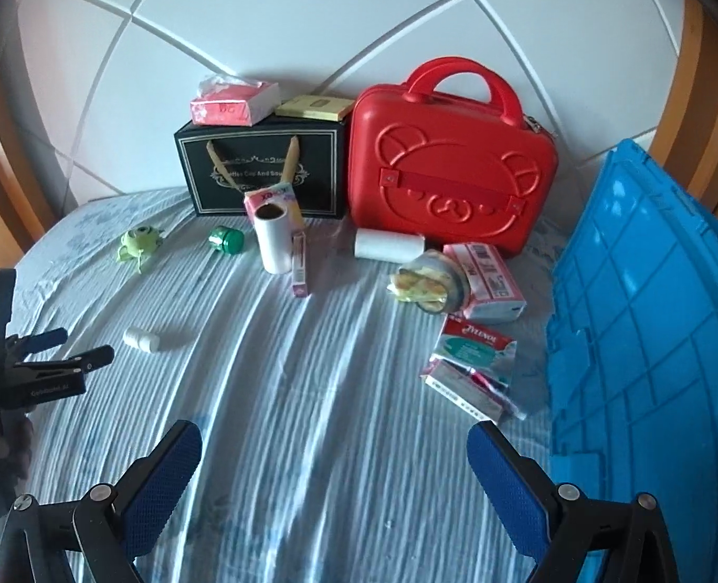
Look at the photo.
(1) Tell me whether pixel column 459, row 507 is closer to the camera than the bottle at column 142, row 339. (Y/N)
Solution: Y
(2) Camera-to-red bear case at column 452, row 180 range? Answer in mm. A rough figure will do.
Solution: 411 millimeters
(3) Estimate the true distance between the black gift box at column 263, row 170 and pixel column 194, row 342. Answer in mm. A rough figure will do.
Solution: 290 millimeters
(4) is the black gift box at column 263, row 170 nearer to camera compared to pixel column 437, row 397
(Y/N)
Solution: N
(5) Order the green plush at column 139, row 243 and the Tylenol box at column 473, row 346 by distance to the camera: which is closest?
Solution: The Tylenol box
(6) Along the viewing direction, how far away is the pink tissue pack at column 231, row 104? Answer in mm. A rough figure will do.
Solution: 380 millimeters
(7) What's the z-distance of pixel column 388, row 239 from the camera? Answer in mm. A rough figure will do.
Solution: 469 millimeters
